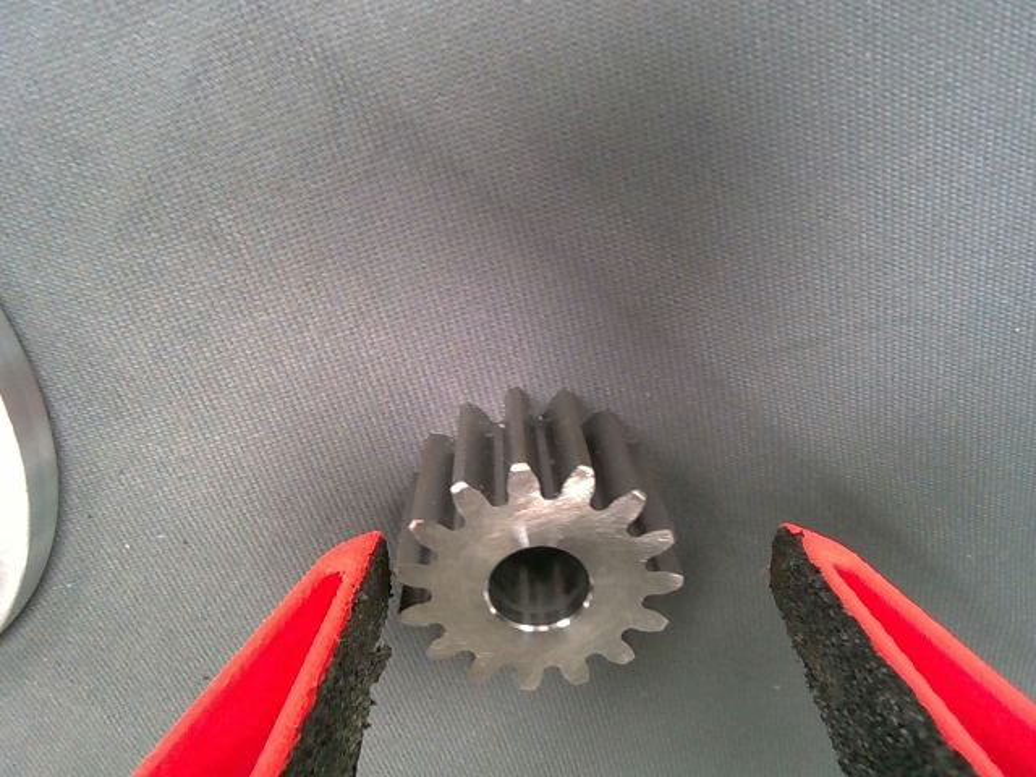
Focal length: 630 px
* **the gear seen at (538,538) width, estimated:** 1.5 inches.
